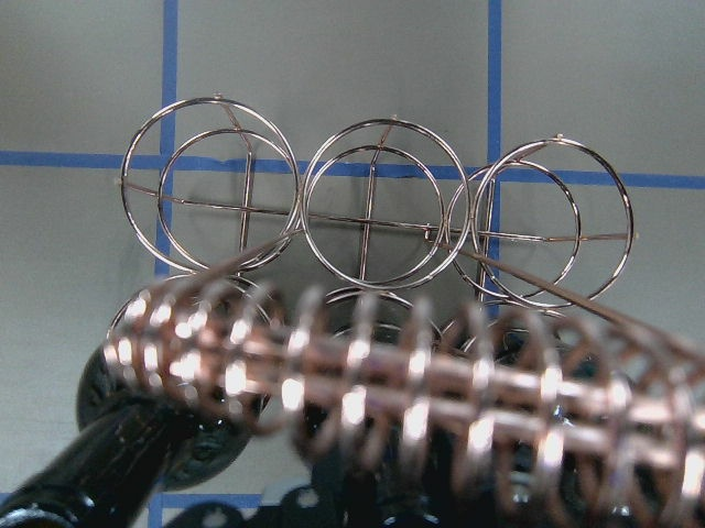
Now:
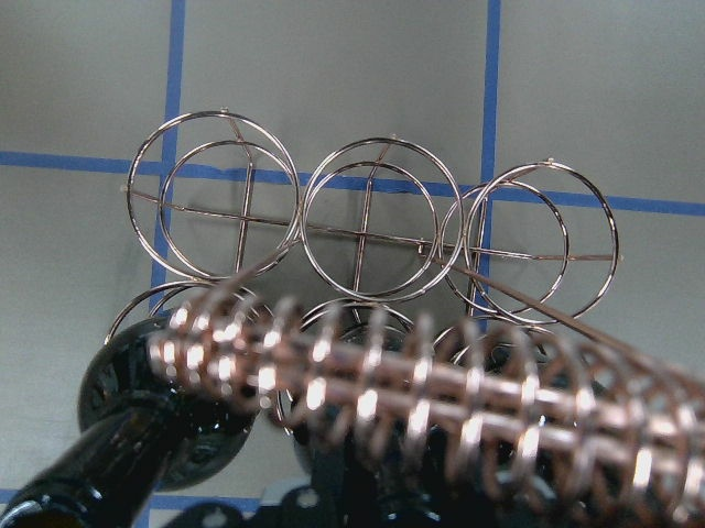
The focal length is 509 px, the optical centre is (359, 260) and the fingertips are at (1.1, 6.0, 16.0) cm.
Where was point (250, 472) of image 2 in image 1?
[263, 467]
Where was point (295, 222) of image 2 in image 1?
[295, 211]
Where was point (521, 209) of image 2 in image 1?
[530, 190]
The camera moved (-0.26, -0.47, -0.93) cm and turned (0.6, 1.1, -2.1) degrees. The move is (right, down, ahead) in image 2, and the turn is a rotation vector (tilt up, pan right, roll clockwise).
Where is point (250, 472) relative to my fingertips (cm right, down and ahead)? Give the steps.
Match in image 1: (263, 467)
Lens distortion: small
Without the rotation = (263, 467) rotated by (-0.6, -1.1, 2.1) degrees = (245, 470)
Parallax in x = 245 - 250 = -5 px, too small to triangulate
Estimated depth ≈ 36.8 cm
Right of the camera = (x - centre x) · depth / focal length = (250 - 359) · 36.8 / 509 = -7.9 cm
Down from the camera = (y - centre y) · depth / focal length = (472 - 260) · 36.8 / 509 = 15.3 cm
From the fingertips = (right, down, depth) - fingertips = (-7.9, 15.3, 36.8) - (1.1, 6.0, 16.0) = (-9.0, 9.3, 20.8) cm
Is that point where the fingertips would close? no
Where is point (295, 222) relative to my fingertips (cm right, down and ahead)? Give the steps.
Match in image 1: (295, 211)
Lens distortion: small
Without the rotation = (295, 211) rotated by (-0.6, -1.1, 2.1) degrees = (287, 214)
Parallax in x = 287 - 295 = -8 px, too small to triangulate
Estimated depth ≈ 35.2 cm
Right of the camera = (x - centre x) · depth / focal length = (295 - 359) · 35.2 / 509 = -4.4 cm
Down from the camera = (y - centre y) · depth / focal length = (222 - 260) · 35.2 / 509 = -2.6 cm
From the fingertips = (right, down, depth) - fingertips = (-4.4, -2.6, 35.2) - (1.1, 6.0, 16.0) = (-5.5, -8.6, 19.2) cm
Is that point where the fingertips would close? no
